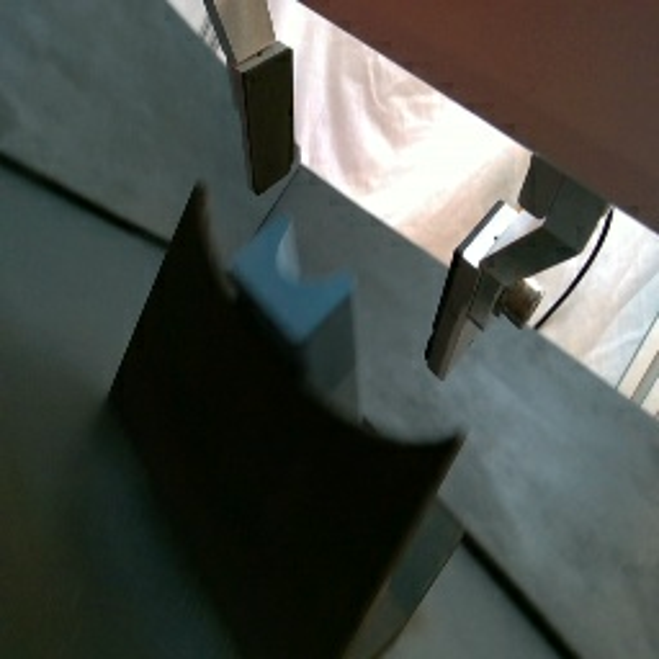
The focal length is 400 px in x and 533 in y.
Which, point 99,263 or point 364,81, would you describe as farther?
point 364,81

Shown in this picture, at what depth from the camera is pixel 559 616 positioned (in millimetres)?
262

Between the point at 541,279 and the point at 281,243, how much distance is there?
485 millimetres

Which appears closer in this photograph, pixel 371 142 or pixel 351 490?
pixel 351 490

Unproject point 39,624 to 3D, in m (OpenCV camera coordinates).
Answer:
(-0.062, 0.048, 0.088)

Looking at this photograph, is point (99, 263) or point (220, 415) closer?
point (220, 415)

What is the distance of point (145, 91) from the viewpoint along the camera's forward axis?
1.257ft

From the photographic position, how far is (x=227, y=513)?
0.12 meters

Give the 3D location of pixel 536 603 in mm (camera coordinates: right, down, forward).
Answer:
(144, 136, 267)

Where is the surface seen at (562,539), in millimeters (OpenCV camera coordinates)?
(175, 113, 290)

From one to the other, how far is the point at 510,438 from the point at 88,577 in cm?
32.1

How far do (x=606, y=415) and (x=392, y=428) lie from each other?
7.55 inches

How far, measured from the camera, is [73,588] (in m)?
0.10

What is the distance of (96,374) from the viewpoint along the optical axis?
16.9cm

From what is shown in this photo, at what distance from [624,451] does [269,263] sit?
1.144 ft

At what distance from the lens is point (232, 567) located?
4.70 inches

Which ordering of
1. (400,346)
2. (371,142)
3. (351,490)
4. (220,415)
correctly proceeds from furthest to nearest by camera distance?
(371,142) → (400,346) → (220,415) → (351,490)

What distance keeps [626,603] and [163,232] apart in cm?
42.7

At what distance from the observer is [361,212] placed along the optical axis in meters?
0.53

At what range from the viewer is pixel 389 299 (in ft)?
1.43

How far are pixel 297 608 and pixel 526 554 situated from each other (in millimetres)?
241

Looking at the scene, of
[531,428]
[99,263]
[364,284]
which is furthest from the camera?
[364,284]

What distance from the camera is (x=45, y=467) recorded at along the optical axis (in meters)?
0.12
